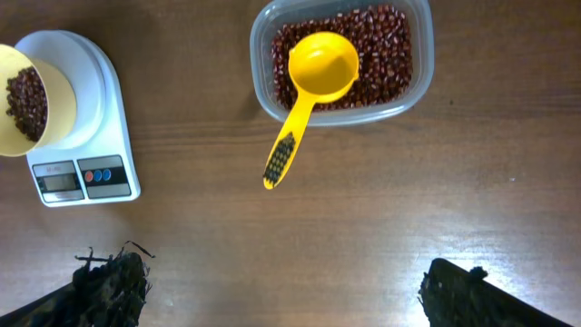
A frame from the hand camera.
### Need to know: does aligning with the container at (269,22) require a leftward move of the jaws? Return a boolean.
true

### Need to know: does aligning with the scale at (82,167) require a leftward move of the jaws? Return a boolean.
true

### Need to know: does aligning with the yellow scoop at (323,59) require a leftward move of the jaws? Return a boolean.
false

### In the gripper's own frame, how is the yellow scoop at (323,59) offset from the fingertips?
In the end effector's own frame, reaching the yellow scoop at (323,59) takes a move of 3.3 cm right, 4.4 cm up and 22.6 cm forward.

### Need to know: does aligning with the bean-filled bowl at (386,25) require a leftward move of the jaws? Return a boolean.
false

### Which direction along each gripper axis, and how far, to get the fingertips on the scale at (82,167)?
The hand-frame displacement from the fingertips to the scale at (82,167) is 27.4 cm left, 9.5 cm down and 27.6 cm forward.

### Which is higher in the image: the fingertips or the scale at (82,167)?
In the image, the scale at (82,167) appears higher than the fingertips.

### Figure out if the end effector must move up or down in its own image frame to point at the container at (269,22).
Up, toward the container at (269,22).

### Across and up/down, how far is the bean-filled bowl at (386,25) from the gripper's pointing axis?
Move the gripper 9.1 cm right and 7.4 cm up.

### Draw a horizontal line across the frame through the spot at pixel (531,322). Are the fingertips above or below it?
In the frame, the fingertips are above the spot at pixel (531,322).

